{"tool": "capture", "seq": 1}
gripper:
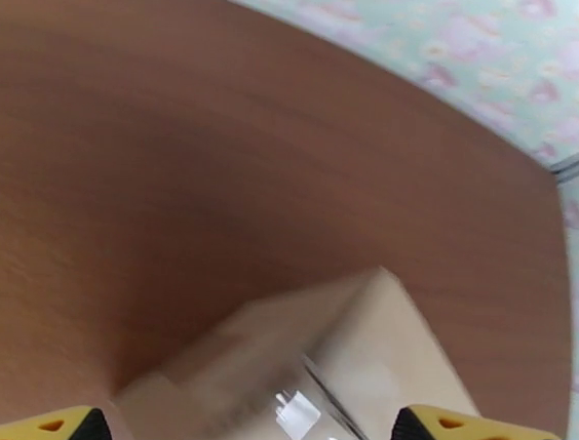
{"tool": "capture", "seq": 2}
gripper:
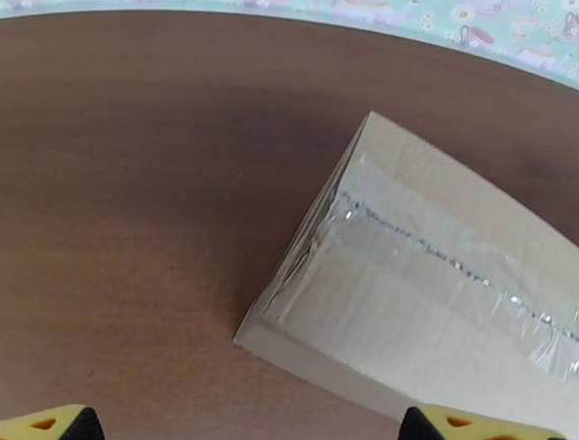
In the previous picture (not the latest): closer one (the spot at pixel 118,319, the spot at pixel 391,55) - The spot at pixel 118,319.
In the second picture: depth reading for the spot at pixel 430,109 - 47.5 cm.
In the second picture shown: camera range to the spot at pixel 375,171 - 21.4 cm.
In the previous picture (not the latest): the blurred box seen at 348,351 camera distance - 17.1 cm.
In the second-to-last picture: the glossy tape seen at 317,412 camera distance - 16.0 cm.
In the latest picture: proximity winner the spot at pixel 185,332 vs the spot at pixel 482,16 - The spot at pixel 185,332.
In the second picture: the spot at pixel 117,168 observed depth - 36.9 cm.
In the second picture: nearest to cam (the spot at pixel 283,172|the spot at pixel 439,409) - The spot at pixel 439,409.
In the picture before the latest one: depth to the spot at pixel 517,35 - 46.9 cm.
